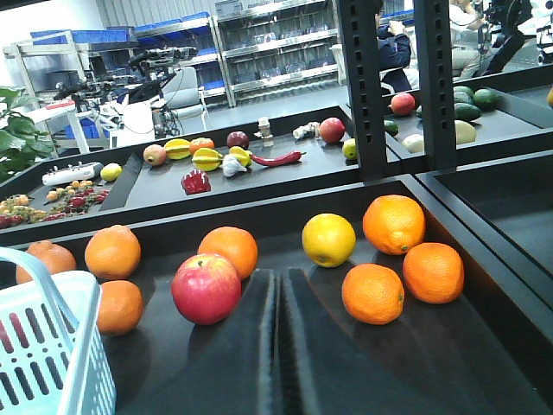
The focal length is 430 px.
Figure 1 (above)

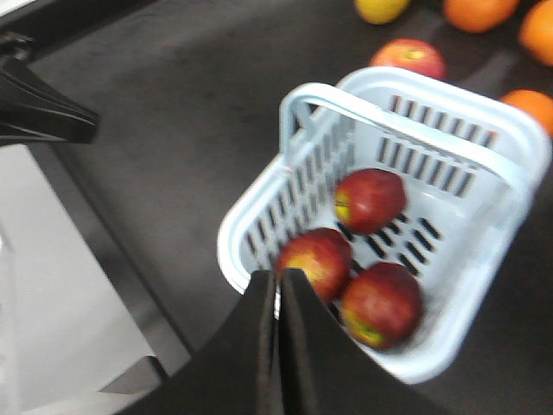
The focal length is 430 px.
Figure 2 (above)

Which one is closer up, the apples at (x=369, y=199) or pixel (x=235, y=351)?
pixel (x=235, y=351)
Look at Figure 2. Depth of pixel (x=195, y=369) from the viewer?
around 2.8 in
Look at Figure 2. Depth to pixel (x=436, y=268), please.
around 18.8 in
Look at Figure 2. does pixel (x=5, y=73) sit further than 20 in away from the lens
no
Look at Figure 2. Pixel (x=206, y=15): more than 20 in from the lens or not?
yes
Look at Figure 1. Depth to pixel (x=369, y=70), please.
around 29.9 in
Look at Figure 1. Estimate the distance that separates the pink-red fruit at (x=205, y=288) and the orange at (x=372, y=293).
around 8.6 in
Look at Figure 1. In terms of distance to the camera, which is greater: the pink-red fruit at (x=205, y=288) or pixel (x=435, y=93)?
pixel (x=435, y=93)
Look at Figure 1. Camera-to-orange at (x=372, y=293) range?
around 20.2 in
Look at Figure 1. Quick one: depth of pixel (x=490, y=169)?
around 30.6 in
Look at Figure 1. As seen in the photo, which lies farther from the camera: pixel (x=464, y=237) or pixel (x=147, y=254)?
pixel (x=147, y=254)
